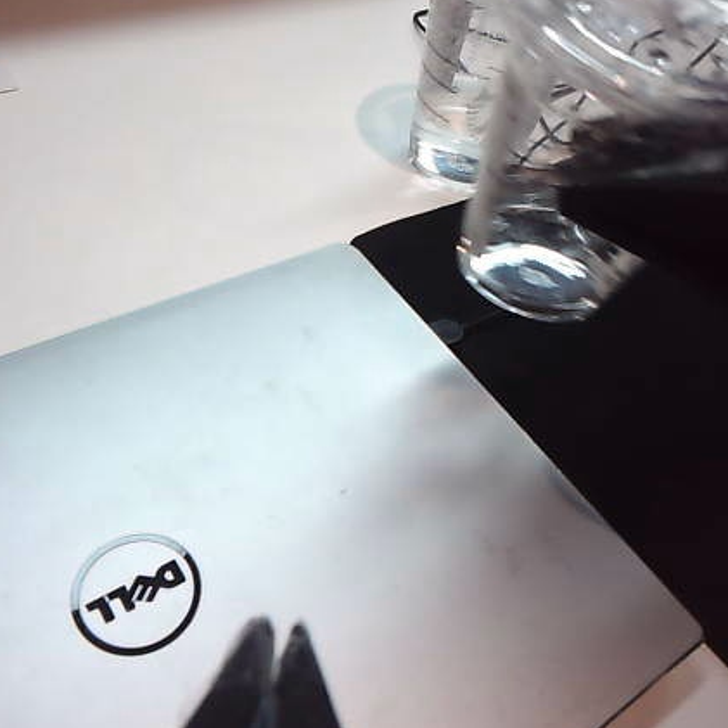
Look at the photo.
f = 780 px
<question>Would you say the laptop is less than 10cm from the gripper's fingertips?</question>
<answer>Nope</answer>
